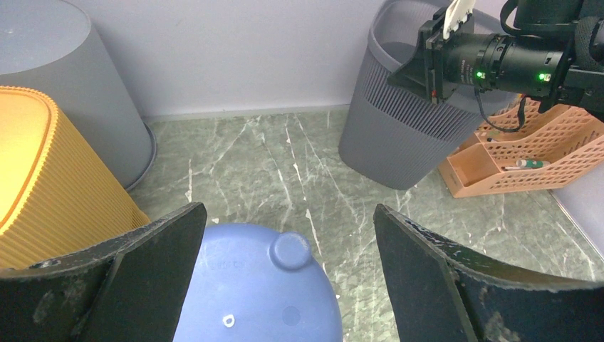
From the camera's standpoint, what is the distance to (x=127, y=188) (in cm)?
58.9

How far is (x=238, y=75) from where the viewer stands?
2.250ft

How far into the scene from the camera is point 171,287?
4.40 inches

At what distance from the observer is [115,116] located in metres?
0.51

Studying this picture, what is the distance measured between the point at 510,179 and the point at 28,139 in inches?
32.06

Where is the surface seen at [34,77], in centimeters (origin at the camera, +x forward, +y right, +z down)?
(37.8, -33.2, -11.9)

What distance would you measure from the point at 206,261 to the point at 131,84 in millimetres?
534

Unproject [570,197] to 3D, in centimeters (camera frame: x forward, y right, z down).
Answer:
(74.4, 65.9, 5.9)

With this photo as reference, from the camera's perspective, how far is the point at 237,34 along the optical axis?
1.994ft

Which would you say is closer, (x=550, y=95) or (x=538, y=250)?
(x=550, y=95)

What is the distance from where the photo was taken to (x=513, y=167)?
0.75m

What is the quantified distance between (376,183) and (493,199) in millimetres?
281

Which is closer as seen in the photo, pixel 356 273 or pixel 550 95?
pixel 550 95

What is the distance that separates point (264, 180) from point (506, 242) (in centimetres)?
52.4

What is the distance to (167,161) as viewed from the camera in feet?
2.11

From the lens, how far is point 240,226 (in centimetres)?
29.9

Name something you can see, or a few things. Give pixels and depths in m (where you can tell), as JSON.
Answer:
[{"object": "pen", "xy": [526, 164]}, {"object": "large grey ribbed bin", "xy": [388, 135], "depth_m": 0.547}]

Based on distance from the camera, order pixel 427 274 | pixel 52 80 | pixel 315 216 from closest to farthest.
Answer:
pixel 427 274 → pixel 52 80 → pixel 315 216
